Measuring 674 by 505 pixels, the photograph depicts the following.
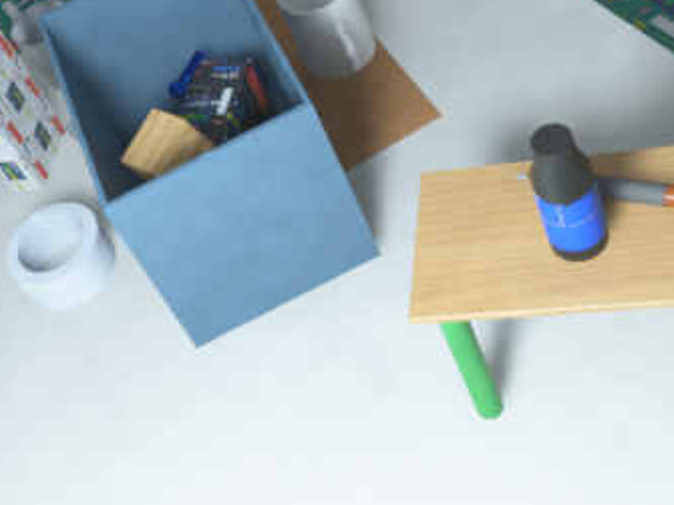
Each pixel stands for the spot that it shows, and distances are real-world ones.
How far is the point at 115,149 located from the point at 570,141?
1.960 feet

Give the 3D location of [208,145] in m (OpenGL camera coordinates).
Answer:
(-0.125, 0.103, -1.291)

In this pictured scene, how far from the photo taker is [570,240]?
101.4cm

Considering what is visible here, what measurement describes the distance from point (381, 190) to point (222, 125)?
0.566 ft

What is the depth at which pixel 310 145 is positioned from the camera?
1172 millimetres

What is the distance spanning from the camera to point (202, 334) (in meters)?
1.29

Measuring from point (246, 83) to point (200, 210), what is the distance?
244mm

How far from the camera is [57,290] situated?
1.36m

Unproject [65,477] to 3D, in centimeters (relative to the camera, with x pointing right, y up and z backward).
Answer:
(-25.3, -20.9, -125.9)

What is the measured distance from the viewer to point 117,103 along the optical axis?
1439 millimetres

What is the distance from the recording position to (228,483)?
1204mm

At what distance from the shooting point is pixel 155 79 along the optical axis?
1.44m

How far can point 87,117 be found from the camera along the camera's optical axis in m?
1.29

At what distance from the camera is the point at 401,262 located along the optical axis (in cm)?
129.3

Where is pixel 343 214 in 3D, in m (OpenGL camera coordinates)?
(0.005, 0.036, -1.247)
